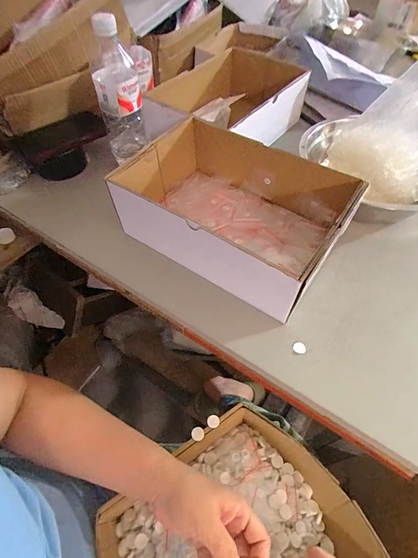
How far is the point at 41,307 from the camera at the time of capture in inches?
33.33

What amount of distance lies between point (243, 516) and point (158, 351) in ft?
2.58

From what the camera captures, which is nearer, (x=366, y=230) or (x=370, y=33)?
(x=366, y=230)

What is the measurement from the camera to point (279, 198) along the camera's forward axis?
502 mm

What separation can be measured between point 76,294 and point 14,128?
40.4 centimetres

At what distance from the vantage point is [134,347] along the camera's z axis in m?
1.06

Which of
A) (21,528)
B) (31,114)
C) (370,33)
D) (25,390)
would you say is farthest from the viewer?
(370,33)

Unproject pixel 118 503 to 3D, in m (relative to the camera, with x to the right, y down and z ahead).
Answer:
(-0.100, 0.249, 0.345)

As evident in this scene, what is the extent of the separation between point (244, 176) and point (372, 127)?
205 millimetres

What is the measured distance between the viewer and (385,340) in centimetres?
39.2

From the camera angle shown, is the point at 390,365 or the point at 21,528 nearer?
the point at 21,528

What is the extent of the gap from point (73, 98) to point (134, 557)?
0.68 m

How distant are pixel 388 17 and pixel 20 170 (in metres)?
1.35

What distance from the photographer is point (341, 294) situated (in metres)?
0.43

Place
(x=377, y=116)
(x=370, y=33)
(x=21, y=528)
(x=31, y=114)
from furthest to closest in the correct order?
(x=370, y=33) → (x=31, y=114) → (x=377, y=116) → (x=21, y=528)

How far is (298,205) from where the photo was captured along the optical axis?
1.598 feet

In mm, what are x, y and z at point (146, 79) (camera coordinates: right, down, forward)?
(-122, -389, 610)

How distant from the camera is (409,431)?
331mm

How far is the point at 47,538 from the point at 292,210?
501 millimetres

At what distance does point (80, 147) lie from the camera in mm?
566

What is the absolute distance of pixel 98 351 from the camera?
1.06m

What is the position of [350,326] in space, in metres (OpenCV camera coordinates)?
(0.182, 0.061, 0.403)

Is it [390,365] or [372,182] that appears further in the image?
[372,182]
